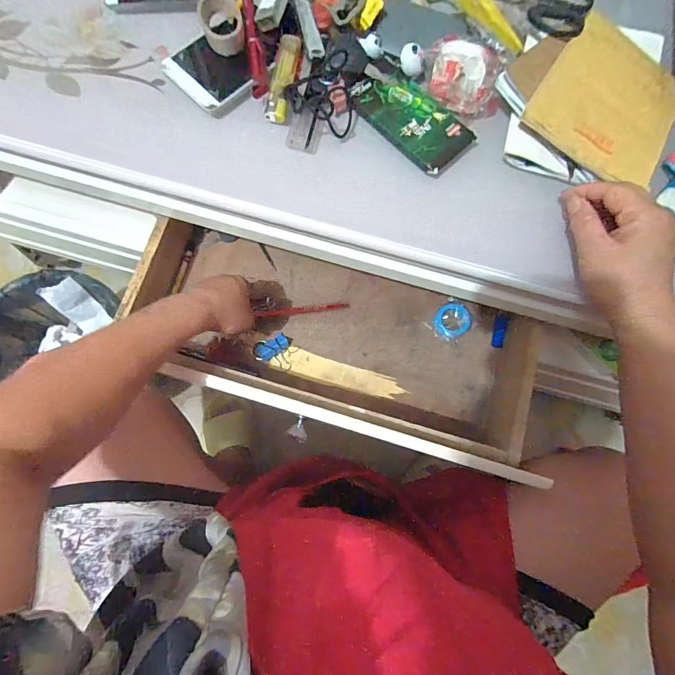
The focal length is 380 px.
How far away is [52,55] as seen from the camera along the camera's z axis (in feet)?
1.21

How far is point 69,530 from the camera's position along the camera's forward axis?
360 millimetres

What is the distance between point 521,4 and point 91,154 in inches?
18.31

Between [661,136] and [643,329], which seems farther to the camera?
[661,136]

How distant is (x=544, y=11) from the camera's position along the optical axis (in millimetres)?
387

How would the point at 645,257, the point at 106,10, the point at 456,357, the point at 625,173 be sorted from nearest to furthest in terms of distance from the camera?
the point at 645,257, the point at 625,173, the point at 106,10, the point at 456,357

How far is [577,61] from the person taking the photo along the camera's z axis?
376 mm

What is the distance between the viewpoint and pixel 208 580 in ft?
0.59

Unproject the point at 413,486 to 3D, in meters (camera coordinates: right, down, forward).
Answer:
(0.090, 0.179, 0.454)

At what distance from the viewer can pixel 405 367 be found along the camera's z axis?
0.54m

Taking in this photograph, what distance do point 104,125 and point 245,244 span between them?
216mm

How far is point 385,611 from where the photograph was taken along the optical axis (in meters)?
0.21

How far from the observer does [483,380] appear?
531mm

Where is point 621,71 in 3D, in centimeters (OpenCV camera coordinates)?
(28.2, -26.5, 39.0)

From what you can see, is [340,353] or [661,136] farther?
[340,353]

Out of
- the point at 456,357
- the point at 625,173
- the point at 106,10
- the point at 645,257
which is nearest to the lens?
the point at 645,257

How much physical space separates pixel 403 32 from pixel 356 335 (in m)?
0.34

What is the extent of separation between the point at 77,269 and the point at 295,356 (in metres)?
0.61

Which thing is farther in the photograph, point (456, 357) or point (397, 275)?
point (456, 357)

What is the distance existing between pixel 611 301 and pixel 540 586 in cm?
29.3

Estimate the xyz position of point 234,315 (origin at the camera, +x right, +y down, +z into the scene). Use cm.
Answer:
(-11.7, -2.4, 42.1)

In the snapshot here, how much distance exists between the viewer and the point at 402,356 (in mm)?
539

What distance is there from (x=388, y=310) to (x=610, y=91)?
0.32 metres
